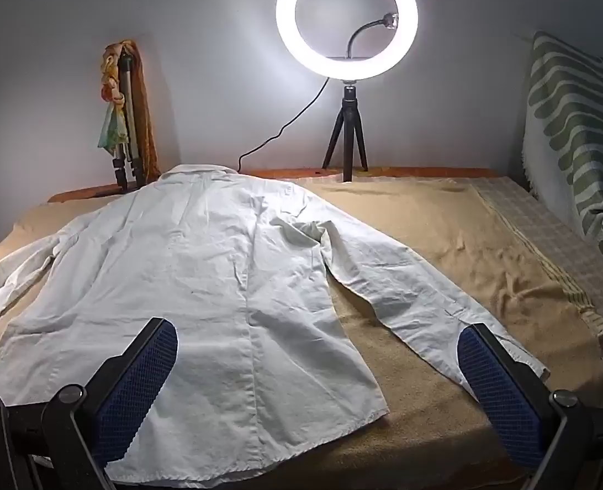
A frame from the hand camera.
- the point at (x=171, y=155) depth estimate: 738 mm
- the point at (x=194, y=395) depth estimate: 286 mm
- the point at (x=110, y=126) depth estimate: 596 mm
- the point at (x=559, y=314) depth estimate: 342 mm
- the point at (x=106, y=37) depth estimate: 548 mm
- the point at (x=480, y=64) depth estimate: 637 mm
